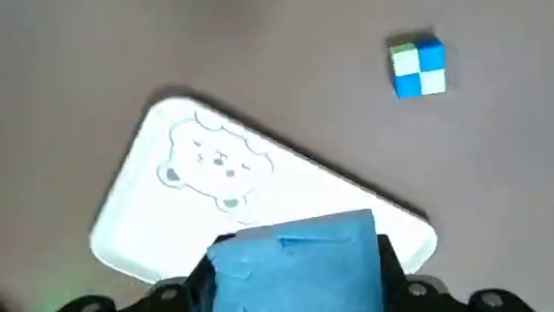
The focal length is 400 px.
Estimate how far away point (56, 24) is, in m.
0.325
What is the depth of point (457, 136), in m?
0.365
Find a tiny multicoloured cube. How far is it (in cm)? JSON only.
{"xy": [420, 61], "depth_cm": 31.7}
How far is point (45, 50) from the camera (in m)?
0.333
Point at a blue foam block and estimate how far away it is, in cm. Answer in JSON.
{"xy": [300, 283], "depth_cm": 12.9}
